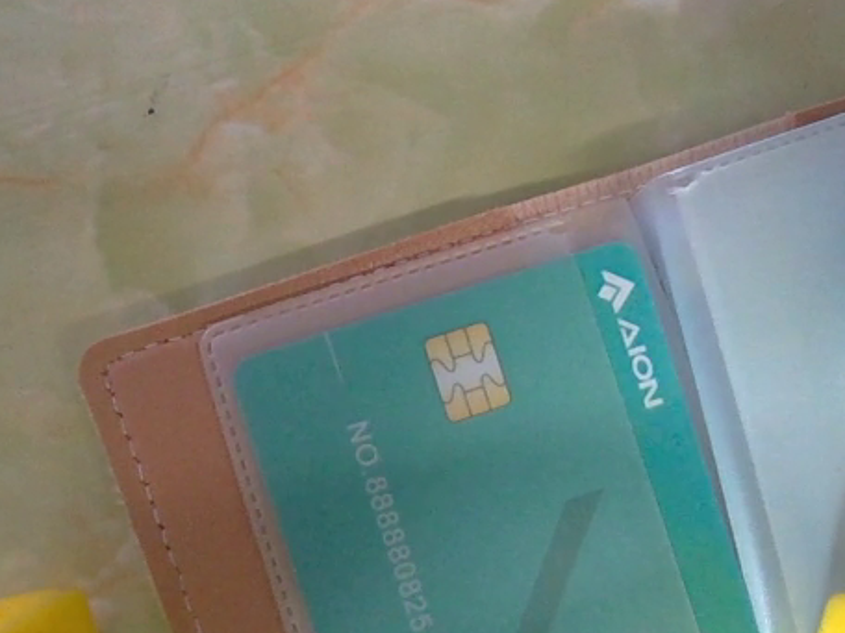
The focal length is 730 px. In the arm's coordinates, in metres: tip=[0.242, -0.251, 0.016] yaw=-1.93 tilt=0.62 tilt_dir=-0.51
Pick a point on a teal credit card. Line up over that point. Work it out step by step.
Teal credit card: pixel (488, 482)
Where the gripper would land: (453, 583)
Offset right in the image ≈ 0.004 m
Offset up in the image ≈ 0.013 m
Image right, in the arm's axes = (cos(yaw), sin(yaw)) = (cos(-1.93), sin(-1.93)) = (-0.352, -0.936)
Image up, in the arm's axes = (-sin(yaw), cos(yaw)) = (0.936, -0.352)
Move = offset right * image right + offset up * image up = 0.004 * (-0.352, -0.936) + 0.013 * (0.936, -0.352) = (0.011, -0.008) m
Target = tip + move = (0.242, -0.251) + (0.011, -0.008) = (0.253, -0.259) m
Distance to move = sqrt(0.011^2 + (-0.008)^2) = 0.014 m
Lined up already (within 0.02 m)? 0.014 < 0.02, so yes
